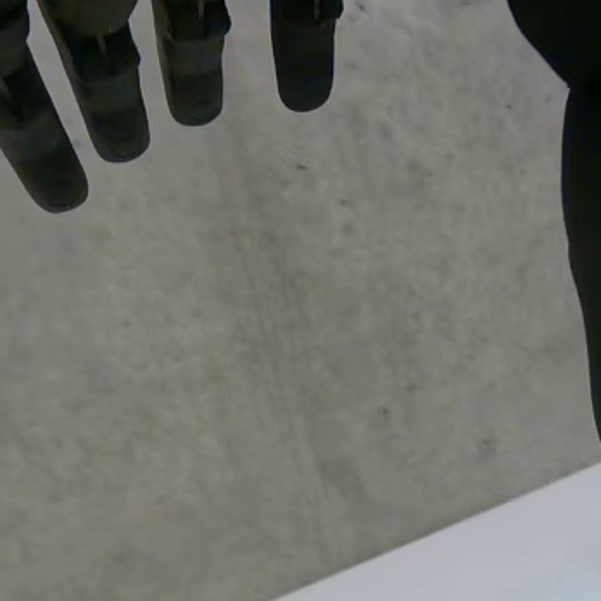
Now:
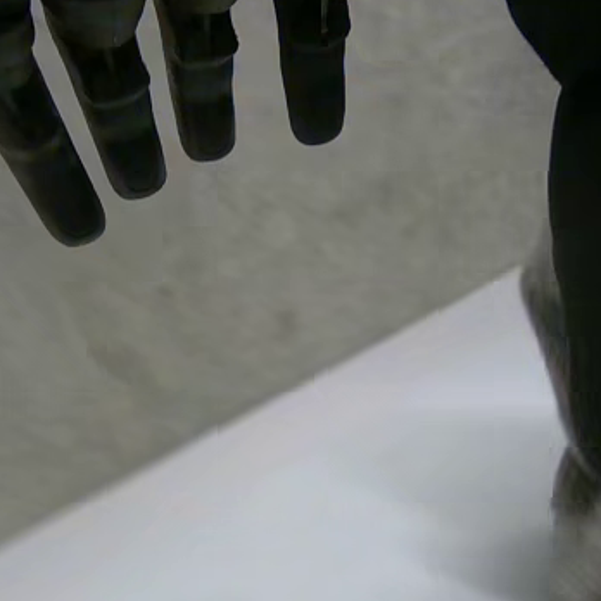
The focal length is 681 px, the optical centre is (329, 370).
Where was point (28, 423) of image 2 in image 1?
[257, 518]
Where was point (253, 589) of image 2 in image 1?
out of view
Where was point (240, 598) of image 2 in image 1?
out of view
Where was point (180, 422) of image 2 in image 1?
[382, 530]
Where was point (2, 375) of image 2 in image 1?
[243, 475]
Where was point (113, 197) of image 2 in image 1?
[351, 328]
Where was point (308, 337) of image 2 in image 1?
[505, 463]
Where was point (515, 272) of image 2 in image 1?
out of view
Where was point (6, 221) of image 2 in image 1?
[264, 346]
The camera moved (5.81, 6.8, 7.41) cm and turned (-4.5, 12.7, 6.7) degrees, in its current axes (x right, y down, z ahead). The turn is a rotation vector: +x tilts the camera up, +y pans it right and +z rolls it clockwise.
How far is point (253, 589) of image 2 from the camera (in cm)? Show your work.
Match in image 1: out of view, so can't triangulate
Estimated depth: about 39.1 cm
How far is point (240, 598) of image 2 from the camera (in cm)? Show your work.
Match in image 1: out of view, so can't triangulate
Estimated depth: about 38.7 cm
